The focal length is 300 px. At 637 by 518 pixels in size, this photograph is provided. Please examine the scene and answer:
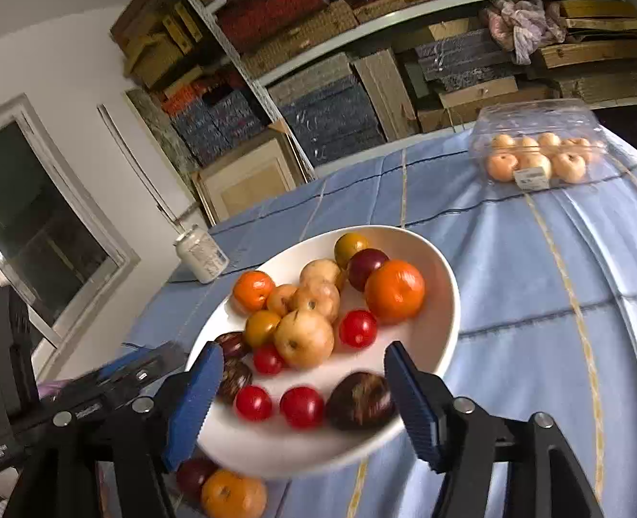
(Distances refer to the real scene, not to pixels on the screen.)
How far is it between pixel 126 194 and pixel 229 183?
54.4cm

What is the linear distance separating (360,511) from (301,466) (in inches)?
1.92

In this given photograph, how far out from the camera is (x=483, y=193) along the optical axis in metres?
0.301

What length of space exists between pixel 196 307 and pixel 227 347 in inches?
8.16

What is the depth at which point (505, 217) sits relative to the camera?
25.6 centimetres

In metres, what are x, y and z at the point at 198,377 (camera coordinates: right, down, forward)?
(-0.041, 0.041, 0.091)

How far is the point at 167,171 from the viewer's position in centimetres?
143.5

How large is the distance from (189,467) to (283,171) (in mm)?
1273

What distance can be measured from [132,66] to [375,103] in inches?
53.40

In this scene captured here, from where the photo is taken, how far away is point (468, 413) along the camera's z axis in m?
0.069

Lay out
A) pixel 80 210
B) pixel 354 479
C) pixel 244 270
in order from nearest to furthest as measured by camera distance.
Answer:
pixel 354 479 → pixel 244 270 → pixel 80 210

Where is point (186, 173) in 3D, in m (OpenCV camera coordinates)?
(-0.754, -0.501, 1.533)

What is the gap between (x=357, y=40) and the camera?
999 millimetres

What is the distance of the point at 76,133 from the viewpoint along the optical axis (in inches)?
39.16

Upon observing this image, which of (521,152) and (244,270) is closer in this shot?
(521,152)

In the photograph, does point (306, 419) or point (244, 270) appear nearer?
point (306, 419)

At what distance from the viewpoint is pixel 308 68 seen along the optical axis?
3.551ft

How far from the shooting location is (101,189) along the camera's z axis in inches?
44.10

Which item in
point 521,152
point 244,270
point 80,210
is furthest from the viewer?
point 80,210

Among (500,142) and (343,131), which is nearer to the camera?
(500,142)

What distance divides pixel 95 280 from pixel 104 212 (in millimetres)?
328

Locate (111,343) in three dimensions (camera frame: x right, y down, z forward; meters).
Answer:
(-0.912, 0.367, 1.034)

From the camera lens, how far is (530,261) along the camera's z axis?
0.670 ft
